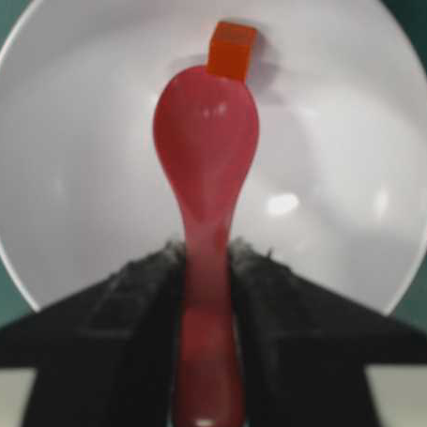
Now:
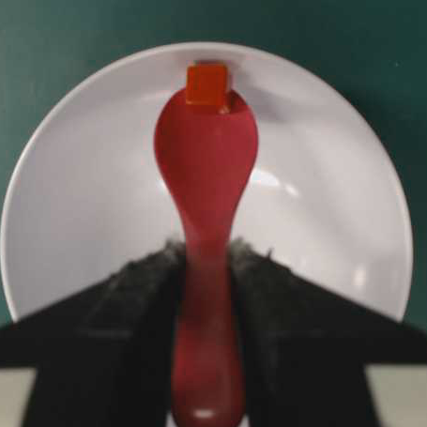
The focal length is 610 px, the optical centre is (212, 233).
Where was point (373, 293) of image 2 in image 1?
[392, 223]
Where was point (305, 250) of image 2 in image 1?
[318, 171]
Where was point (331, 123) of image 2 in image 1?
[356, 27]
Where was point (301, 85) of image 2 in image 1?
out of view
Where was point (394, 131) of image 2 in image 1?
[425, 36]
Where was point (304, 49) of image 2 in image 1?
out of view
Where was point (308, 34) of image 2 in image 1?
out of view
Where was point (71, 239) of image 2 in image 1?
[59, 158]
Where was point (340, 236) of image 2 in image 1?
[358, 157]
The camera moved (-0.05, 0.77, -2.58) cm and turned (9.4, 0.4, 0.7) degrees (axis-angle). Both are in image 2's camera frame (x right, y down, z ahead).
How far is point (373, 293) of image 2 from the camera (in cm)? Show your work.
In image 1: (392, 223)
Lens distortion: small
Without the rotation = (392, 223) rotated by (-9.4, -0.4, -0.7) degrees = (390, 321)
Disparity in y = 321 - 293 = 28 px
Pixels from centre = 321 - 233 = 88 px
Depth = (focal length * move down - pixels from centre * move ahead) / disparity = (610 * 0.77 - 88 * (-2.58)) / 28 = (469.7 - (-227.04)) / 28 = 696.74 / 28 = 24.9 cm
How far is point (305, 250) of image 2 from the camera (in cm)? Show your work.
In image 1: (318, 171)
Lens distortion: small
Without the rotation = (318, 171) rotated by (-9.4, -0.4, -0.7) degrees = (313, 270)
Disparity in y = 270 - 250 = 20 px
Pixels from centre = 270 - 233 = 37 px
Depth = (focal length * move down - pixels from centre * move ahead) / disparity = (610 * 0.77 - 37 * (-2.58)) / 20 = (469.7 - (-95.46)) / 20 = 565.16 / 20 = 28.3 cm
